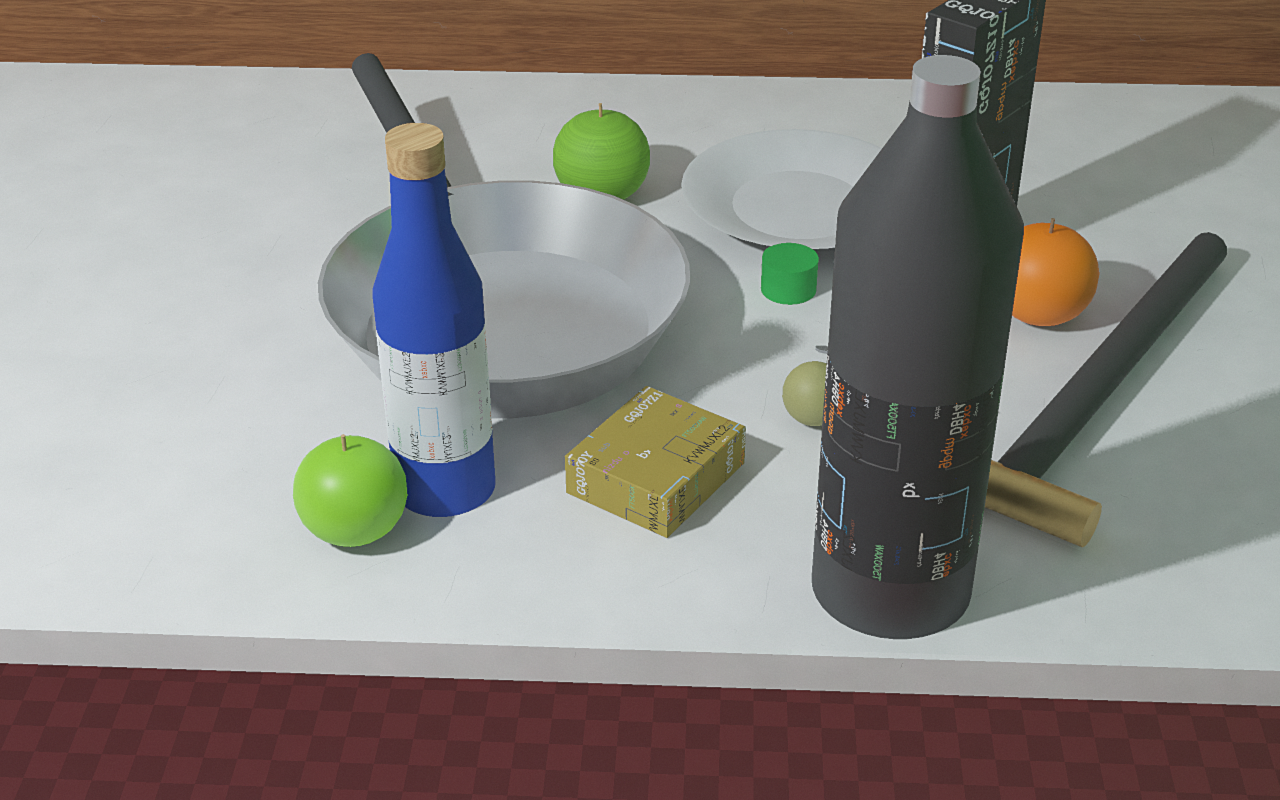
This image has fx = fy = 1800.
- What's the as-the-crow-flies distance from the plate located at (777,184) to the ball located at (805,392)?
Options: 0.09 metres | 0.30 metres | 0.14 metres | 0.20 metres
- 0.30 metres
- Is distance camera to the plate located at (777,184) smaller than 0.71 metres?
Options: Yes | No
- No
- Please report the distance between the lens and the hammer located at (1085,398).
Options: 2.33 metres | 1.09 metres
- 1.09 metres
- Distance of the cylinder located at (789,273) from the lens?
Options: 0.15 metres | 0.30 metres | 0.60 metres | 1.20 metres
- 1.20 metres
